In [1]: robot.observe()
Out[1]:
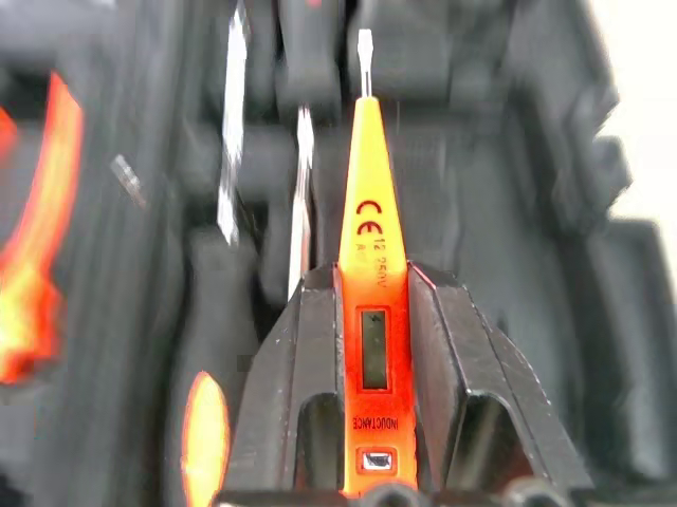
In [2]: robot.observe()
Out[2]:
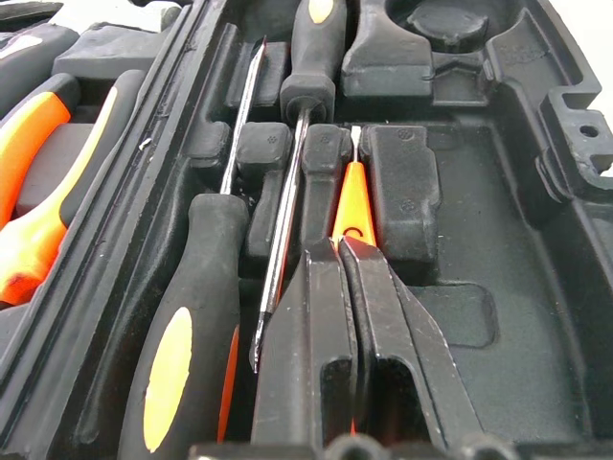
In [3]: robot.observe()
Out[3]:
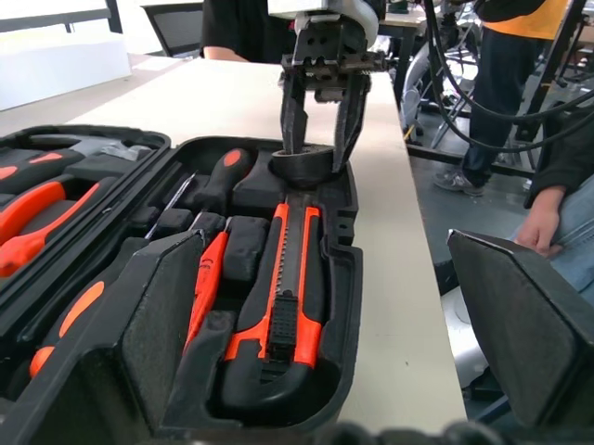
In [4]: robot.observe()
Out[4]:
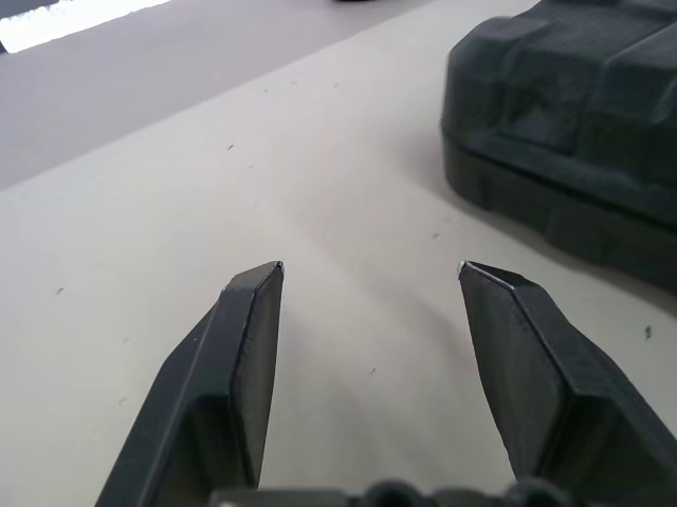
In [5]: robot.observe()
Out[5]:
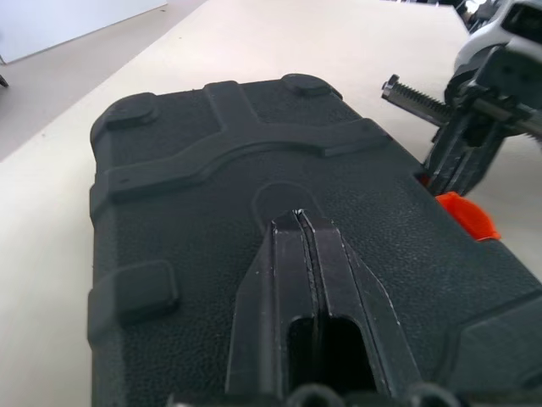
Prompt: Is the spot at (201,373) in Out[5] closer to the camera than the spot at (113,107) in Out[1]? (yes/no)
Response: yes

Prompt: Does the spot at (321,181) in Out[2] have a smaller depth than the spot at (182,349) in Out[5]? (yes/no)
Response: no

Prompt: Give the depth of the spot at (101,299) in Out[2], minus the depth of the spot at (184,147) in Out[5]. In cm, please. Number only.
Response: -4.6

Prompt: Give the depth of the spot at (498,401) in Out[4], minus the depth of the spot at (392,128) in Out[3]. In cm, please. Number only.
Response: -36.0

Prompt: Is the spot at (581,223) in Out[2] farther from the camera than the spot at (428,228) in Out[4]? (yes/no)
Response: no

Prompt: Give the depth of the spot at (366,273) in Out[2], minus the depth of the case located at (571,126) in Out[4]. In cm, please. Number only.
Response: -2.2

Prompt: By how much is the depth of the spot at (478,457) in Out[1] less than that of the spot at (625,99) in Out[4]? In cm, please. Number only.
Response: 5.2

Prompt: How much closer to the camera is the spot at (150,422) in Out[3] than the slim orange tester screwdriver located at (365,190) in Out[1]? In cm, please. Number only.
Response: 3.0

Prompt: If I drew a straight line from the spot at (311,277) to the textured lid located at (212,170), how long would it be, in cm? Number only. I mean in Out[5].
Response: 7.6

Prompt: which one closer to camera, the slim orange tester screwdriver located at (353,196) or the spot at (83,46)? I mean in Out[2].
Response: slim orange tester screwdriver located at (353,196)

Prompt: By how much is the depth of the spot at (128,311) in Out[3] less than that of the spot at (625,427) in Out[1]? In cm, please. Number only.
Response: 3.8

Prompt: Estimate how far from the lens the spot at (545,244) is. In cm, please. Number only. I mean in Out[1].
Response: 12.4

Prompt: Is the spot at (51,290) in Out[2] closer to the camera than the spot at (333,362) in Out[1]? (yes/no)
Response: no

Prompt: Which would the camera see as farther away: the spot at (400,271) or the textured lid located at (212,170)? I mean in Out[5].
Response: textured lid located at (212,170)

